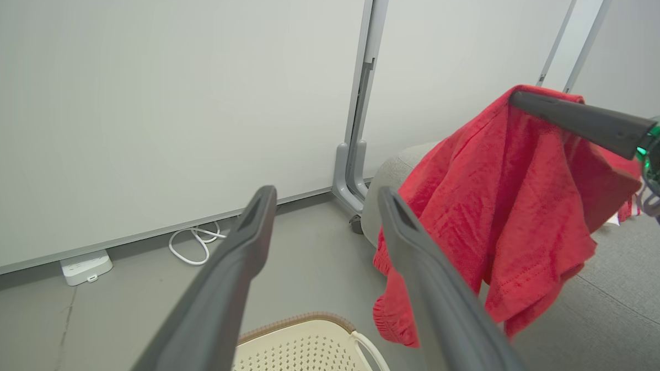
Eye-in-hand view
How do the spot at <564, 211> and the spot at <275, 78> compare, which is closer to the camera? the spot at <564, 211>
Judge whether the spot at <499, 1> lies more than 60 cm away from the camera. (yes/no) yes
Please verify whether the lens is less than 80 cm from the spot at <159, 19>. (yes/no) yes
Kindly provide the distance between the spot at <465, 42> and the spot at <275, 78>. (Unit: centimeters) 70.4 cm
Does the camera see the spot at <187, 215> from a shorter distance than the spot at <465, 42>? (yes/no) yes
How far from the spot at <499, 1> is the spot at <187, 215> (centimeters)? 123.4 cm
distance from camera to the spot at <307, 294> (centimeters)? 66.8 cm
